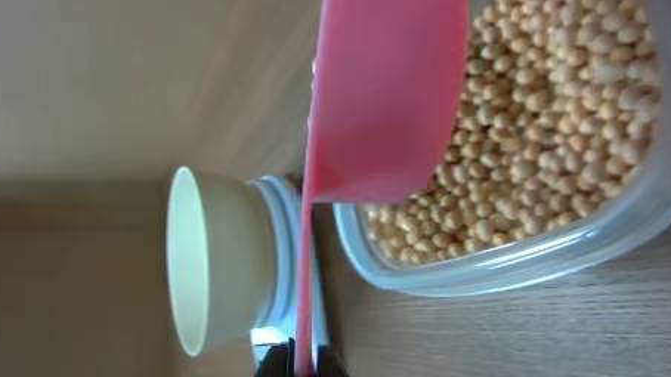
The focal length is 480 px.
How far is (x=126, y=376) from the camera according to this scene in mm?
1057

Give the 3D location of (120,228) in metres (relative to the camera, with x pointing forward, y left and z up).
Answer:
(1.125, 0.522, -0.097)

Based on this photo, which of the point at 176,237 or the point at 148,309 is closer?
the point at 176,237

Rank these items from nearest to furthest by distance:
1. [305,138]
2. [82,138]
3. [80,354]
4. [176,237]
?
1. [305,138]
2. [176,237]
3. [82,138]
4. [80,354]

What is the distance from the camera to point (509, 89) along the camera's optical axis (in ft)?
0.59

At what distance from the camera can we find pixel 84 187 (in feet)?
3.63

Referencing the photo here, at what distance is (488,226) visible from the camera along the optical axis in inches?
6.82

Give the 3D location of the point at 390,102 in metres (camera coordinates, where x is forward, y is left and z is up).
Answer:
(0.105, -0.012, 0.019)

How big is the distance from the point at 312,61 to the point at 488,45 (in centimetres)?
25.8

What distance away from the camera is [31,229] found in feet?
3.40

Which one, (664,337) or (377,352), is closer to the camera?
(664,337)

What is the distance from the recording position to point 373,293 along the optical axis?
34.2 cm

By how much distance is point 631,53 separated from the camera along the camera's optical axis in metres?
0.15

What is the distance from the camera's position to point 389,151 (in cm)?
10.8

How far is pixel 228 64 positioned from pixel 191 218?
27.0cm

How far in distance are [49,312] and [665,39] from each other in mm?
1188

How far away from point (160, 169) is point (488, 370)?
1.02m

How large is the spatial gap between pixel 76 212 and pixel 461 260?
3.693ft

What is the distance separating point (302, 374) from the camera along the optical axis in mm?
79

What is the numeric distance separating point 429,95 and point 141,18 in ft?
2.00

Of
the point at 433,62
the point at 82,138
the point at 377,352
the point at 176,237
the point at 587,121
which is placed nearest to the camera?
the point at 433,62

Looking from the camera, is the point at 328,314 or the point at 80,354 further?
the point at 80,354

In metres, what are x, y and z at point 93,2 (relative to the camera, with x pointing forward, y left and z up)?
(0.568, 0.297, 0.229)
